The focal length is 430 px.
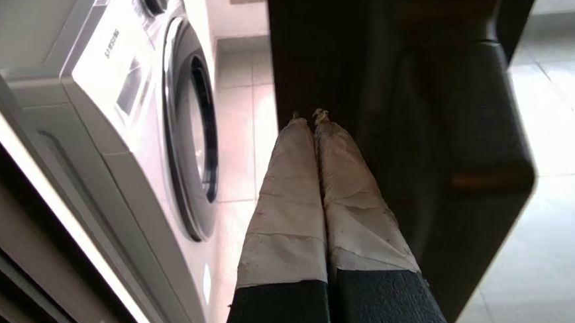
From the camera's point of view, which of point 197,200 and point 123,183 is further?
point 197,200

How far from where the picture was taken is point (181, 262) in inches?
32.78

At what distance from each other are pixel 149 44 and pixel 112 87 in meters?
0.169

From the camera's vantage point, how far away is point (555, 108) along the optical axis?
61.11 inches

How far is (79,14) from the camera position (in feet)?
1.933

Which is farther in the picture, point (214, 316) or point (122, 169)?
point (214, 316)

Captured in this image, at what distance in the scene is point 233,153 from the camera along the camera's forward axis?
1.575 metres

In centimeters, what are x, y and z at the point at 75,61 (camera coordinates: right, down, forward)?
(-26.1, -12.2, 51.4)

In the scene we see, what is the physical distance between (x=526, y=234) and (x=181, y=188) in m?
1.033

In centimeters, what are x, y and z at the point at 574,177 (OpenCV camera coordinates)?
(90.6, 5.1, 137.1)

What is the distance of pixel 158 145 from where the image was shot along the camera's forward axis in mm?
705

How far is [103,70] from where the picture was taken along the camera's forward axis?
55.9 centimetres

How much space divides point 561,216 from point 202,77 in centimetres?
112.1

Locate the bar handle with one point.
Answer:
(456,112)

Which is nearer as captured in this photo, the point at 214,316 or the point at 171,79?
the point at 171,79

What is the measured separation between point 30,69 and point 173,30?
355mm

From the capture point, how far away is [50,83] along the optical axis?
1.637 feet

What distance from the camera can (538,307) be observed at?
1.142 meters
